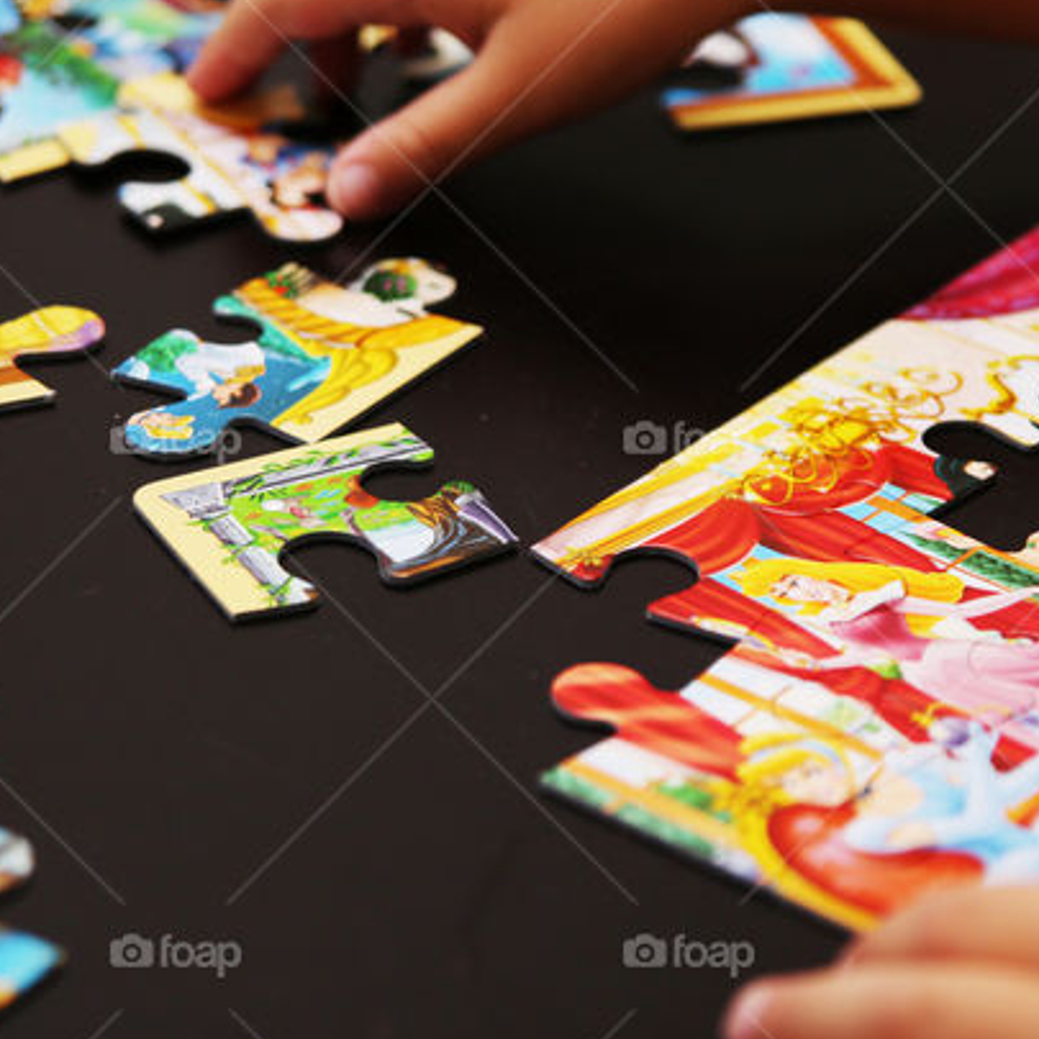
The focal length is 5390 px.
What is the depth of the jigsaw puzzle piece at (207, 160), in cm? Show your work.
Opposite edges: (85, 121), (337, 235)
Real span ≈ 4.0 cm
Apparent span = √((337 − 85)² + (235 − 121)²) = 277 px
Depth = focal length × real span ÷ apparent span = 5390 × 4.0 ÷ 277 = 77.8 cm
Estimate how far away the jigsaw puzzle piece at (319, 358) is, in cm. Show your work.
Opposite edges: (133, 456), (437, 268)
Real span ≈ 4.9 cm
Apparent span = √((437 − 133)² + (456 − 268)²) = 357 px
Depth = focal length × real span ÷ apparent span = 5390 × 4.9 ÷ 357 = 74.0 cm
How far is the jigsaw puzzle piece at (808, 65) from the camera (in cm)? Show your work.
Opposite edges: (663, 106), (914, 76)
Real span ≈ 3.9 cm
Apparent span = √((914 − 663)² + (106 − 76)²) = 253 px
Depth = focal length × real span ÷ apparent span = 5390 × 3.9 ÷ 253 = 83.1 cm
